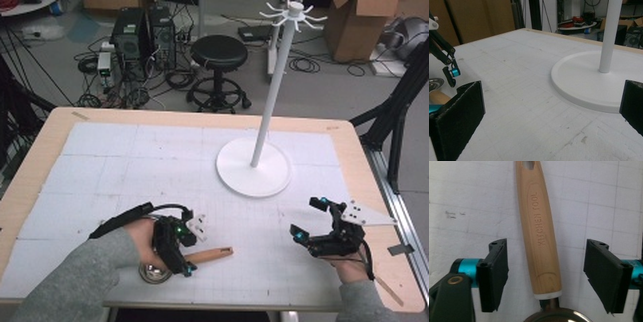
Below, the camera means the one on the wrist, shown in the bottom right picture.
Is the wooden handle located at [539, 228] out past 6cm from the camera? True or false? true
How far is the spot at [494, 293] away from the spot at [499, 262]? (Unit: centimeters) about 1.5cm
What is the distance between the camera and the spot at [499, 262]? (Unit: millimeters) about 77mm
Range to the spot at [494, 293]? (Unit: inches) about 2.7in
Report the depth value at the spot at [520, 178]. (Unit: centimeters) about 11.8cm
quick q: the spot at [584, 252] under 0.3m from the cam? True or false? true
